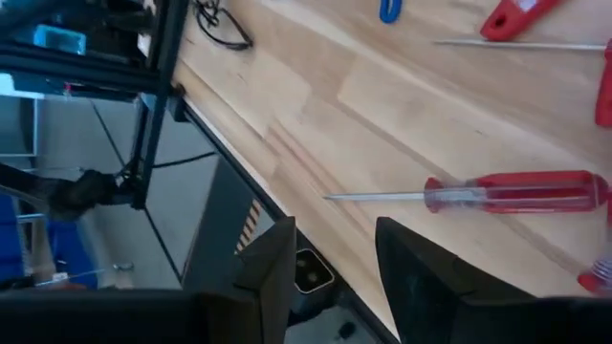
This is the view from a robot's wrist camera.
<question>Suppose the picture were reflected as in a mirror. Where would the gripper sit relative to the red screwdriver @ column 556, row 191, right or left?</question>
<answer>Right.</answer>
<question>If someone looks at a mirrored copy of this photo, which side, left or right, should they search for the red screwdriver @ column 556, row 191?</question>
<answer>Left.</answer>
